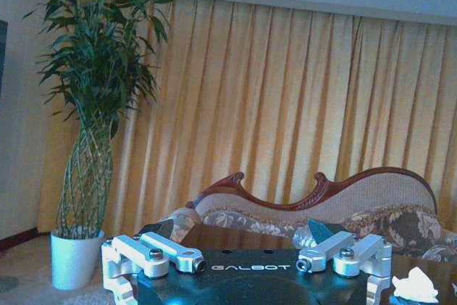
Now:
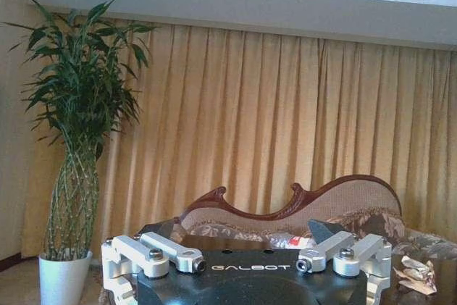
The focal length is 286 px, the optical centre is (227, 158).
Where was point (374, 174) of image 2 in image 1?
[407, 167]
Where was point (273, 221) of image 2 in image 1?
[293, 212]
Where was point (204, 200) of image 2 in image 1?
[221, 185]
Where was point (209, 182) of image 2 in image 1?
[227, 166]
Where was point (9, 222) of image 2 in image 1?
[26, 196]
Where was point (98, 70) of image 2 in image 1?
[115, 43]
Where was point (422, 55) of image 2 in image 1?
out of view
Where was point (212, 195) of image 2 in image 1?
[229, 180]
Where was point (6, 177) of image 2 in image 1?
[22, 152]
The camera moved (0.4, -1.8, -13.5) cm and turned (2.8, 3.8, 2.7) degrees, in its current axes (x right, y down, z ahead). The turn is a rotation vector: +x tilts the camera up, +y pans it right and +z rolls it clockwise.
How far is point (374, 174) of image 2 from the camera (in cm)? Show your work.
In image 1: (407, 167)
Lens distortion: small
Corrected for the turn = (407, 167) rotated by (-2.8, -3.8, -2.7) degrees = (382, 173)
Disparity in x = 382 - 374 = 8 px, too small to triangulate
Estimated depth ≈ 268.0 cm
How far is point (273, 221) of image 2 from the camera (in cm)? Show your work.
In image 1: (293, 212)
Lens distortion: small
Corrected for the turn = (293, 212) rotated by (-2.8, -3.8, -2.7) degrees = (277, 223)
Disparity in x = 277 - 273 = 4 px, too small to triangulate
Estimated depth ≈ 210.3 cm
